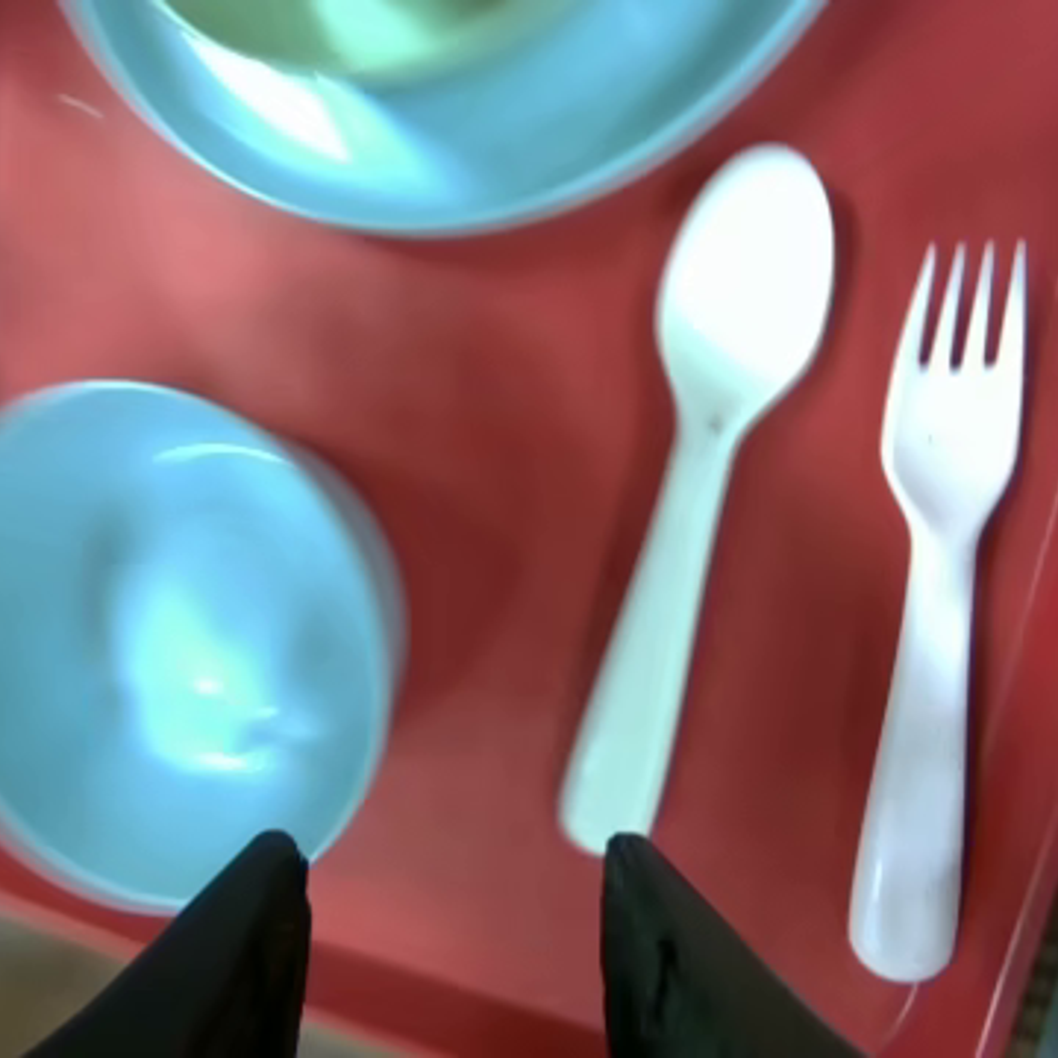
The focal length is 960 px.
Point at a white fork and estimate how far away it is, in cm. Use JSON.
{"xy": [950, 415], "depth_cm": 19.2}
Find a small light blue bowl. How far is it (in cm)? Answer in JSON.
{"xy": [154, 618], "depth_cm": 25.6}
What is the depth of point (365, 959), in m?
0.256
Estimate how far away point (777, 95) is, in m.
0.197
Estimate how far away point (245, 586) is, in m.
0.247
